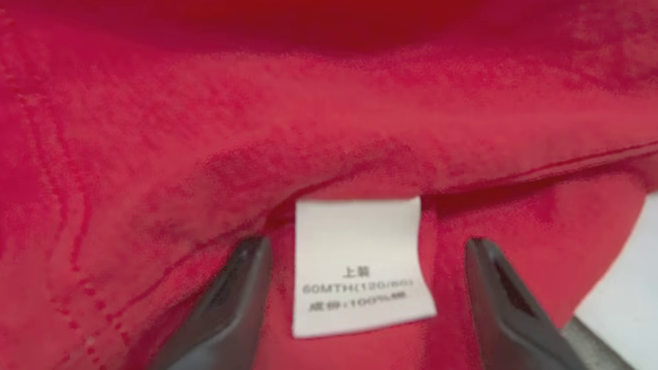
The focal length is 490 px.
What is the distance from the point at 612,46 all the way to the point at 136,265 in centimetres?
12.3

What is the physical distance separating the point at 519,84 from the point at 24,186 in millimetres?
114

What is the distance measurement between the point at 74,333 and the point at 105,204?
2.5 cm

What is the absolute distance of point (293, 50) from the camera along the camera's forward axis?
12.1 cm

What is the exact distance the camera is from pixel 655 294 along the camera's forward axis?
0.392ft

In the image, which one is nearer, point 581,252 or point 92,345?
point 92,345

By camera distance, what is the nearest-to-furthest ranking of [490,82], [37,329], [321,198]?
1. [37,329]
2. [321,198]
3. [490,82]

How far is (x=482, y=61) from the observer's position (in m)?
0.123

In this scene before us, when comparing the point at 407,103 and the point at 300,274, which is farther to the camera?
the point at 407,103

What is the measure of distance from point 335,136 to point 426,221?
0.031 metres

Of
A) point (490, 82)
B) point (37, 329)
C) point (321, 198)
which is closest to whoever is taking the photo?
point (37, 329)

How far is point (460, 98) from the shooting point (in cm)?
11.9

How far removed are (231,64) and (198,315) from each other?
0.061m

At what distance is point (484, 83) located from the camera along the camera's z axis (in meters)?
0.122

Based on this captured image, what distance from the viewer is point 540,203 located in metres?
0.122

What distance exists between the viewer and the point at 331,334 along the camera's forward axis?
0.297ft

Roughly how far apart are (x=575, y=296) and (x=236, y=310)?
8.1 cm

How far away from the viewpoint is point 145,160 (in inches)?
3.90

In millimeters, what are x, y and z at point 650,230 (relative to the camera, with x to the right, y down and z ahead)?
(94, 13, 135)

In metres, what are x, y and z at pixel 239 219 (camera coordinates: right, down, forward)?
(-0.017, 0.007, 0.096)

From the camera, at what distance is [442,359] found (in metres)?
0.096

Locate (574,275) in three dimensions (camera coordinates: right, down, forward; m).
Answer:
(0.060, 0.022, 0.113)
